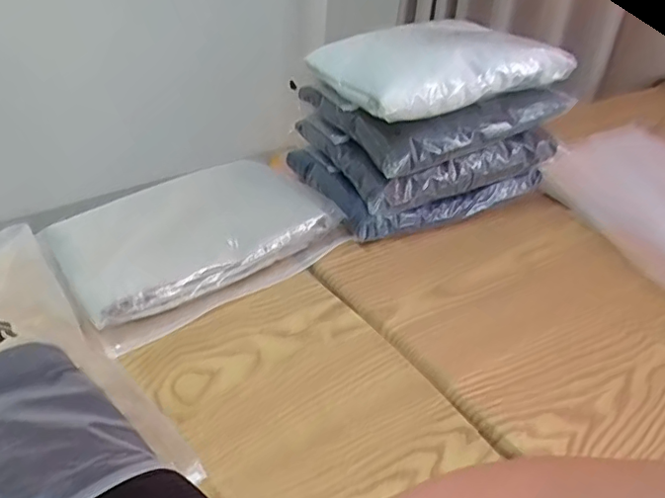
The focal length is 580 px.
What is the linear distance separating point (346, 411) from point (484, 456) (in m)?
0.124

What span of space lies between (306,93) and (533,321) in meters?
0.426

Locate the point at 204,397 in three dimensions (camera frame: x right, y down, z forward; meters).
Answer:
(-0.116, 0.135, 0.524)

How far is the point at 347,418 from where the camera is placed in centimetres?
51.7

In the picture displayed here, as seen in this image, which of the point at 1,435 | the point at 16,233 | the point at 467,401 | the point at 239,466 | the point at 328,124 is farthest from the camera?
the point at 328,124

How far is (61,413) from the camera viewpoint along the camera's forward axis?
16.00 inches

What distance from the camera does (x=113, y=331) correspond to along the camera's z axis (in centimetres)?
57.7

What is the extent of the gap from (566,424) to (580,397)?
0.136 ft

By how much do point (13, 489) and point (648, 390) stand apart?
1.750 feet

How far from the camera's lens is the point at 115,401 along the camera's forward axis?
18.33 inches

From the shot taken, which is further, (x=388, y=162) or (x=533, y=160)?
(x=533, y=160)

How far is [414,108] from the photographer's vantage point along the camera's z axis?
2.169ft

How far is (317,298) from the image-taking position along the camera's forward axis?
0.660 metres

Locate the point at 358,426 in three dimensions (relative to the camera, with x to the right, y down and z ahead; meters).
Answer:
(0.022, 0.156, 0.511)

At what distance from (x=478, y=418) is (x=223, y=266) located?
1.004 feet

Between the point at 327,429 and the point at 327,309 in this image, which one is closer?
the point at 327,429

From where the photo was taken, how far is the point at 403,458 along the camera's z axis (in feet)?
1.588

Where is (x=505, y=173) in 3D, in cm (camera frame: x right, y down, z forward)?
(23.5, -10.3, 79.6)

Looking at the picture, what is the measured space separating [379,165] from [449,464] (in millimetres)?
345

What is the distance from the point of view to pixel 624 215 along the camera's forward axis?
0.881m

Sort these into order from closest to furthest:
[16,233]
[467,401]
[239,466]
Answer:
[239,466] < [467,401] < [16,233]

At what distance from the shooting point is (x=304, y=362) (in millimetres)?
571

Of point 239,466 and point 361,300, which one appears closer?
point 239,466
